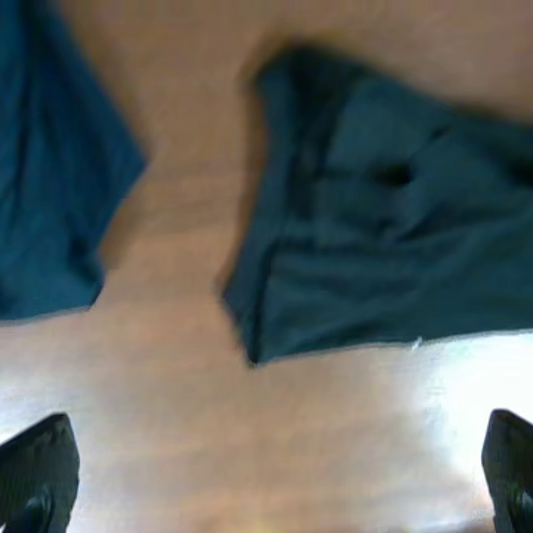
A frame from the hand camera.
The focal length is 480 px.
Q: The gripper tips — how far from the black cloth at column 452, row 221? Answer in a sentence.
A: The separation between the fingertips and the black cloth at column 452, row 221 measures 270 mm.
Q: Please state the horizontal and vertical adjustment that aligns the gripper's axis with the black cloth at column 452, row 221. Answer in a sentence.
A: To center the black cloth at column 452, row 221 on the tool axis, the gripper moves 115 mm right and 45 mm down.
